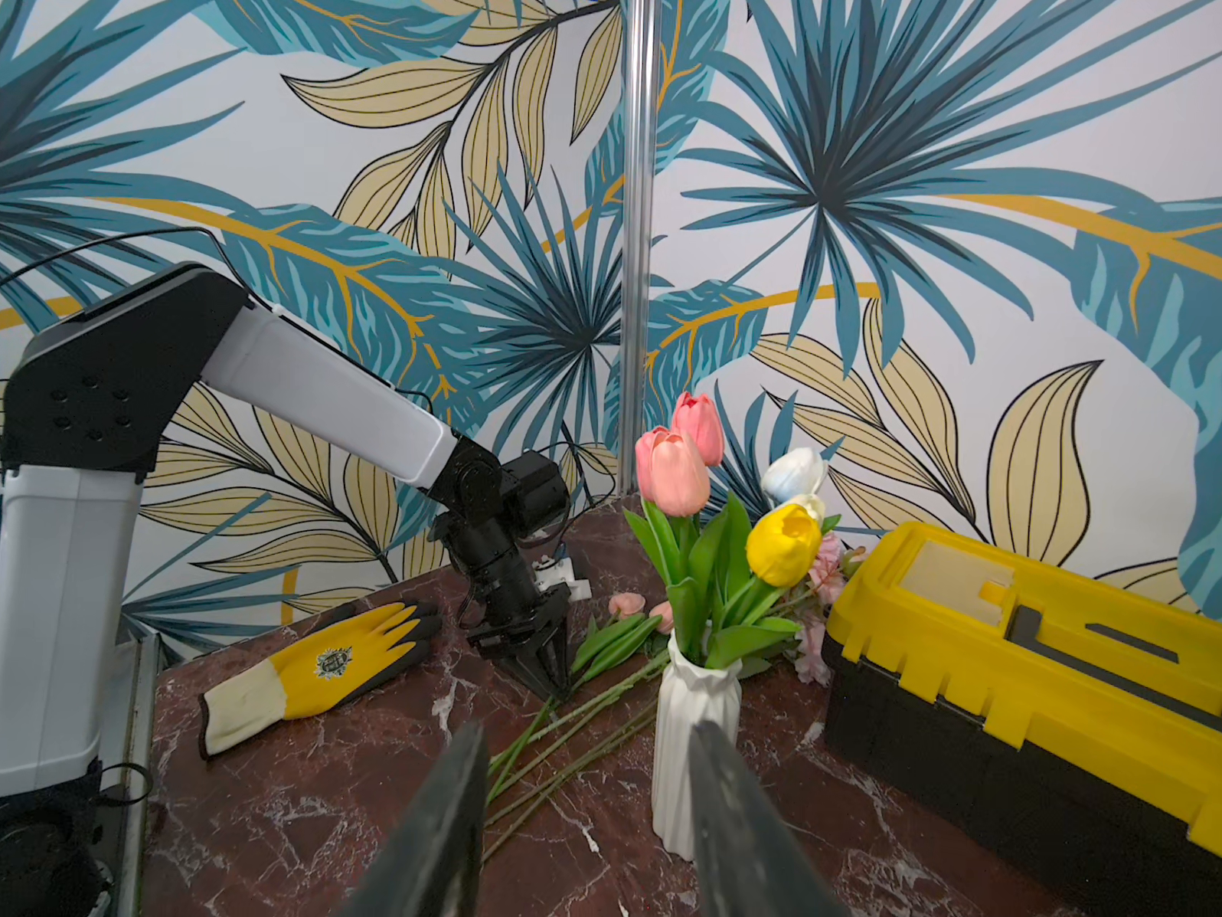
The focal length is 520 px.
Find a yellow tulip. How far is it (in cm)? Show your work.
Location: (784, 541)
Endpoints: (756, 574), (812, 517)
Apparent size = sqrt((812 - 756)^2 + (574 - 517)^2) = 80 px
Physical size: about 3.9 cm
Depth = focal length * physical size / apparent size = 520 * 3.9 / 80 = 25.4 cm
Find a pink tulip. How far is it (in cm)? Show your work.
Location: (697, 419)
Endpoints: (679, 399), (724, 449)
Apparent size = sqrt((724 - 679)^2 + (449 - 399)^2) = 67 px
Physical size: about 4.0 cm
Depth = focal length * physical size / apparent size = 520 * 4.0 / 67 = 31.0 cm
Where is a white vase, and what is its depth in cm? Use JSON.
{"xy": [697, 694], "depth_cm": 35.8}
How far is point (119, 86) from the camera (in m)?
0.472
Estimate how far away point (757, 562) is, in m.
0.267
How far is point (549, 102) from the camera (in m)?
0.704
